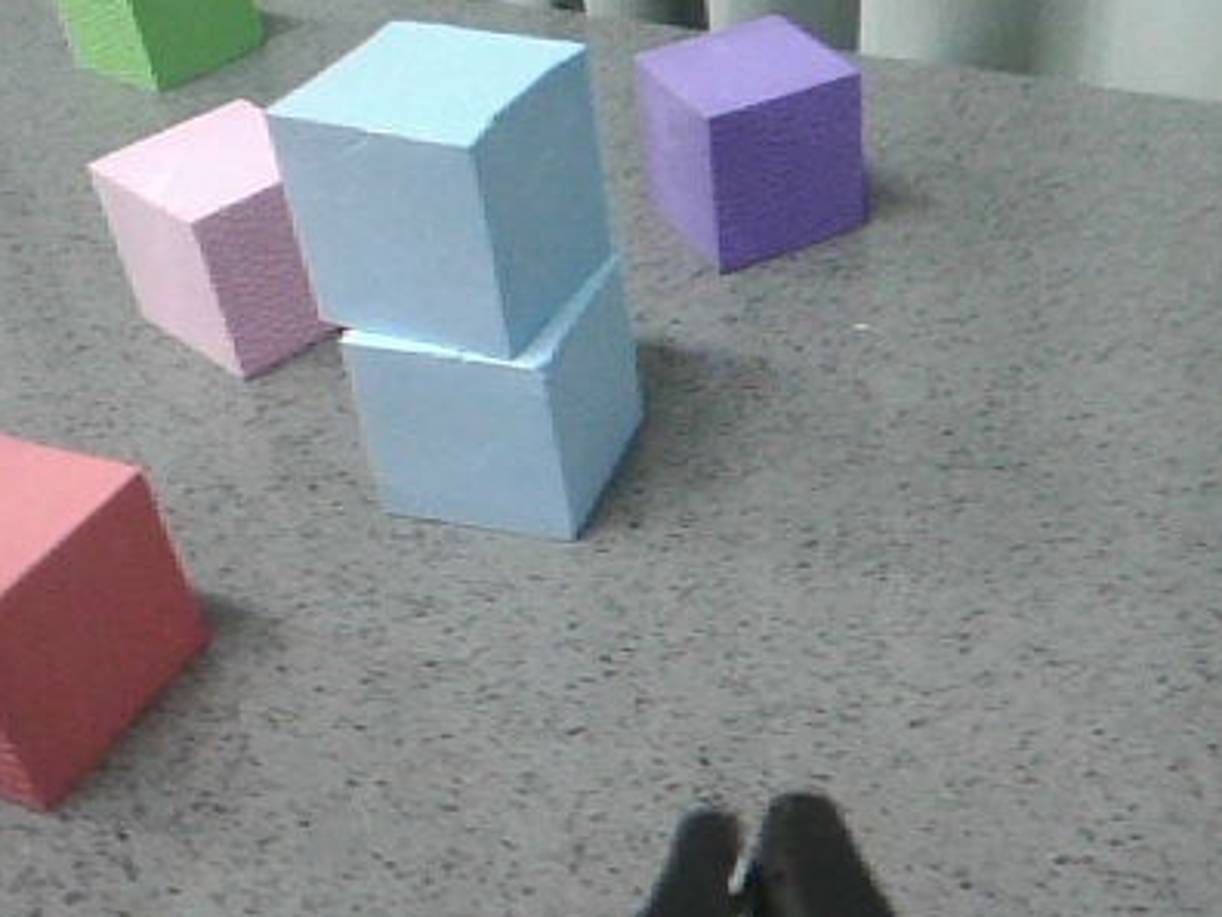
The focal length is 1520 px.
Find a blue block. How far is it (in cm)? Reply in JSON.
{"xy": [442, 177], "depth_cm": 36.5}
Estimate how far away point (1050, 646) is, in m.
0.390
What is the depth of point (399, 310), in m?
0.400
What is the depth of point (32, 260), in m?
0.570
